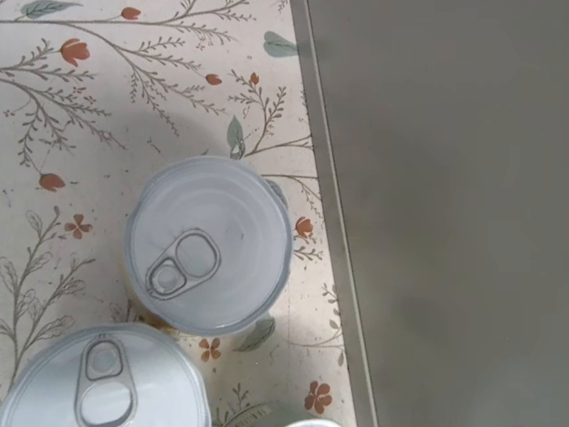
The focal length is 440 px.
Question: What distance separates point column 254, row 308 from point column 249, row 199?
Options: 2.5 cm | 8.7 cm | 16.0 cm | 4.7 cm
Answer: 4.7 cm

Question: Next: point column 249, row 199 or point column 566, row 320, which is closer to the camera?
Options: point column 566, row 320 | point column 249, row 199
Answer: point column 566, row 320

Question: What's the depth to point column 149, row 186?
Options: 10.4 cm | 36.2 cm | 19.4 cm | 67.4 cm
Answer: 19.4 cm

Question: What's the depth of point column 264, row 224 in this frame?
Options: 44.5 cm | 20.7 cm | 9.7 cm
Answer: 20.7 cm

Question: dist point column 566, row 320 to point column 149, row 186?
Options: 7.9 cm | 23.8 cm | 11.4 cm | 16.5 cm
Answer: 16.5 cm

Question: what is distance of point column 77, row 35 to the camera
Options: 49.3 cm | 13.6 cm | 25.9 cm
Answer: 25.9 cm

Question: How far from the camera would you say point column 254, row 308 is?
Options: 43.3 cm | 19.7 cm
Answer: 19.7 cm

Question: Would you say point column 284, row 80 lies more than 60 cm from where the camera is?
Options: Yes | No
Answer: No

